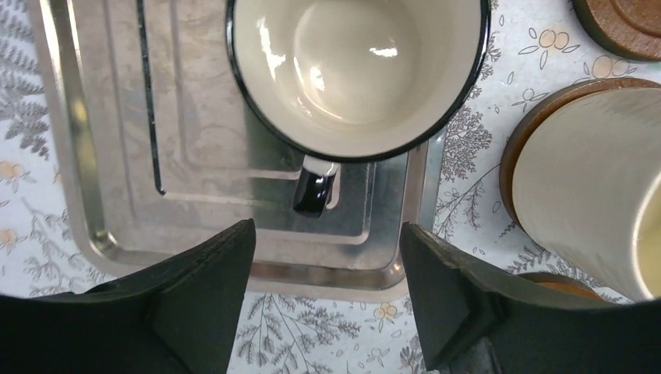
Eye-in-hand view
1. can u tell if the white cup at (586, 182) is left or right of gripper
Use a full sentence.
The side of the gripper that the white cup at (586, 182) is on is the right.
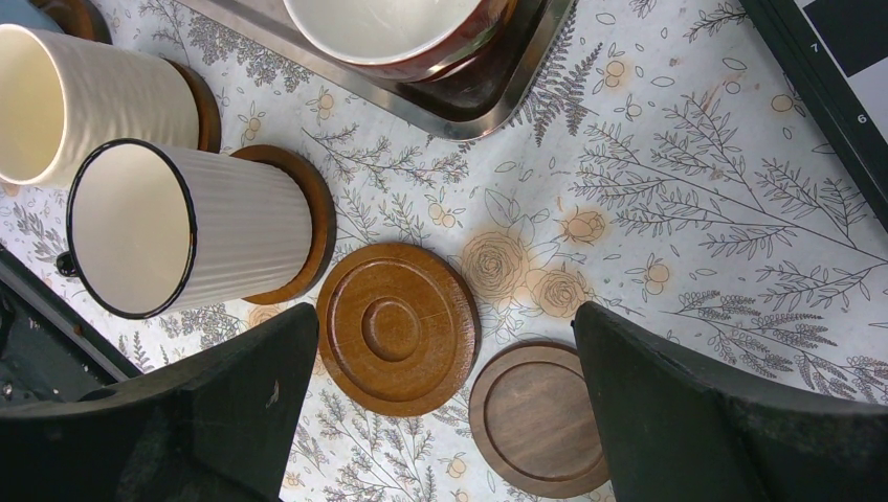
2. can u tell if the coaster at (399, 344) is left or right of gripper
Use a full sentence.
The side of the gripper that the coaster at (399, 344) is on is the left.
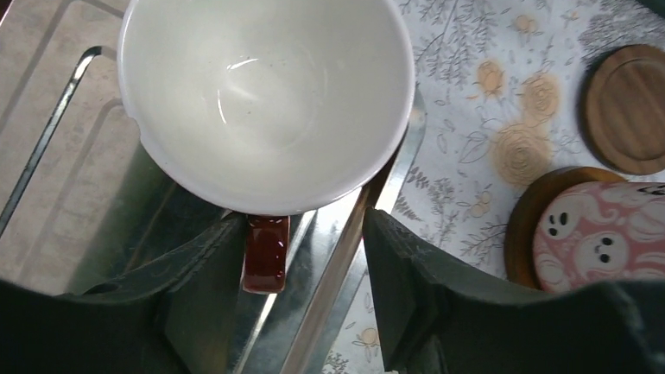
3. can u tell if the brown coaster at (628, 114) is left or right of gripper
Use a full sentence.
The side of the gripper that the brown coaster at (628, 114) is on is the right.
